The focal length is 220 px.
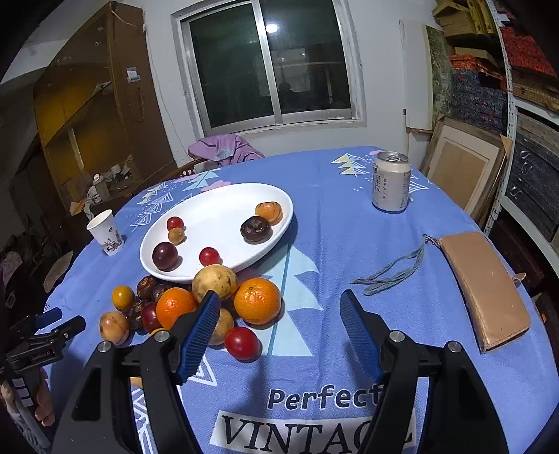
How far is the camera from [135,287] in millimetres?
277

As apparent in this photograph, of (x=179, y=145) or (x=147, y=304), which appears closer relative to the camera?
(x=147, y=304)

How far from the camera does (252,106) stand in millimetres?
1308

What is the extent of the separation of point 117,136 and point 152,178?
1.995ft

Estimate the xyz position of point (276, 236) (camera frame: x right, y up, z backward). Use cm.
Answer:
(-0.5, 0.2, -26.1)

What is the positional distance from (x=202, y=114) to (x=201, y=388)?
1651 millimetres

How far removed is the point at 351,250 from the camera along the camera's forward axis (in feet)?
0.887

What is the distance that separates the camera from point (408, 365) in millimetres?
54

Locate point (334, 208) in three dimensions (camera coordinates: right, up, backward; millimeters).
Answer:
(92, 52, -358)

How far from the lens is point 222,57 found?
1075 mm

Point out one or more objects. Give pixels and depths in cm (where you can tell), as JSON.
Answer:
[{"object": "red cherry tomato", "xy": [242, 343], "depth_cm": 16.9}, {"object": "dark plum", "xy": [165, 256], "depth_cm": 26.7}, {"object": "drink can", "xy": [390, 182], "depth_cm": 29.2}, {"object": "paper cup", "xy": [106, 232], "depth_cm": 33.9}, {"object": "tan wallet", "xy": [486, 286]}, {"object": "white oval plate", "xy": [224, 206], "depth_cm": 40.6}]

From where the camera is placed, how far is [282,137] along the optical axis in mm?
1317

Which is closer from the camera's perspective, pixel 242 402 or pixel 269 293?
pixel 242 402

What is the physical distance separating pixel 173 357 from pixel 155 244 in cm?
31.7

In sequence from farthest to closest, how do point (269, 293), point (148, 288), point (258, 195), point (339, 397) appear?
point (258, 195)
point (148, 288)
point (269, 293)
point (339, 397)

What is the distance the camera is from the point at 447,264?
0.212 meters

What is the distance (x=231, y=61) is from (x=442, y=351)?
1.698 m

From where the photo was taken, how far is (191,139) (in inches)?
52.45
